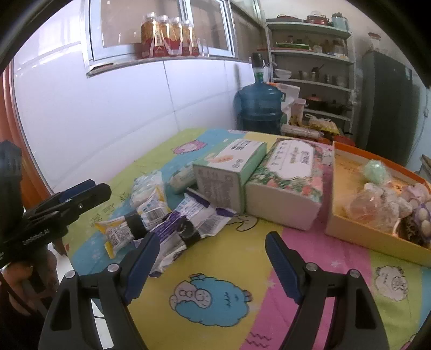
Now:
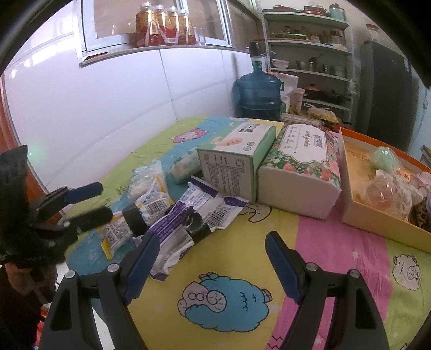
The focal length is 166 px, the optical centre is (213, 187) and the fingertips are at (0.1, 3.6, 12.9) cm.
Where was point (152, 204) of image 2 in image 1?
[152, 211]
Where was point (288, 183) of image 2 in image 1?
[271, 197]
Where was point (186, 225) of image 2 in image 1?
[180, 231]
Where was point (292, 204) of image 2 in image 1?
[277, 216]
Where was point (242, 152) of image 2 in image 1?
[231, 169]
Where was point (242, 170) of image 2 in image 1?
[231, 184]
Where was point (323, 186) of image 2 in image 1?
[303, 201]
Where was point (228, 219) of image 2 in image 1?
[218, 228]
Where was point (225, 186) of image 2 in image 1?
[217, 198]
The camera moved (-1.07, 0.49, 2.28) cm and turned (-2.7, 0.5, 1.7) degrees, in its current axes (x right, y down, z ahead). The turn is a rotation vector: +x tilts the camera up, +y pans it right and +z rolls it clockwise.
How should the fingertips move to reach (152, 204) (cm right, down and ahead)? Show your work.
Match in image 1: (152, 211)
Lens distortion: small
With the camera's turn undone = (152, 211) rotated by (2.7, -0.5, -1.7) degrees = (151, 205)
Parallax in x = 151 - 152 = -1 px, too small to triangulate
Depth by eye ~ 18.4 cm
Right of the camera ~ -7.1 cm
Down from the camera ~ 1.9 cm
Offset = (right, down, depth) - fingertips = (-7.1, 1.9, 18.4) - (0.1, 3.6, 12.9) = (-7.2, -1.7, 5.5) cm
Between the fingers? no
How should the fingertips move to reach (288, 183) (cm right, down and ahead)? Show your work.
Match in image 1: (271, 197)
Lens distortion: too large to triangulate
Depth by eye ~ 14.7 cm
Right of the camera ~ 7.1 cm
Down from the camera ~ -0.4 cm
Offset = (right, down, depth) - fingertips = (7.1, -0.4, 14.7) - (0.1, 3.6, 12.9) = (7.0, -4.0, 1.8) cm
Between the fingers? no
